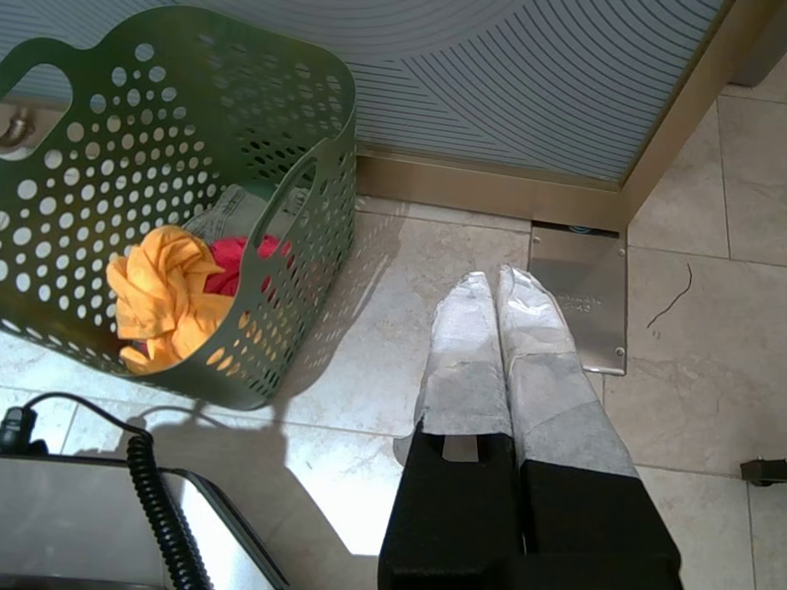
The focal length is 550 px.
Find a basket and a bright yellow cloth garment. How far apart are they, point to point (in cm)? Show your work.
Basket: pixel (211, 105), depth: about 73.0 cm
Bright yellow cloth garment: pixel (169, 315), depth: about 63.9 cm
Offset across the image: about 27.9 cm
Depth offset = 73.0 - 63.9 = 9.1 cm
Total distance = sqrt(offset across the image^2 + depth offset^2) = sqrt(27.9^2 + 9.1^2) = 29.3 cm
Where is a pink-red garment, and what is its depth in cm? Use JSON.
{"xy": [227, 249], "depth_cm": 72.5}
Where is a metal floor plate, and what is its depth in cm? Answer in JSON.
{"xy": [577, 259], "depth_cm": 87.8}
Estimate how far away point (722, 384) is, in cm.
82.2
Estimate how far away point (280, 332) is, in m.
0.647
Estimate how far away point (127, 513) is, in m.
0.462
